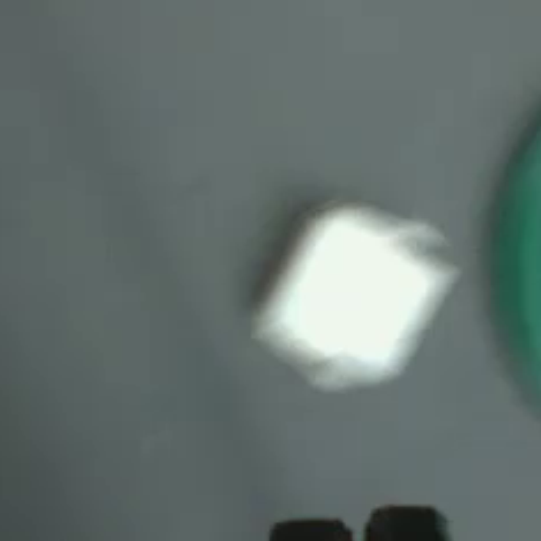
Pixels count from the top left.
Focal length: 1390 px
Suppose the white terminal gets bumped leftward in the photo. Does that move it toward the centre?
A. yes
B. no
A. yes
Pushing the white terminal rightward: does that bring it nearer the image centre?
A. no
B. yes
A. no
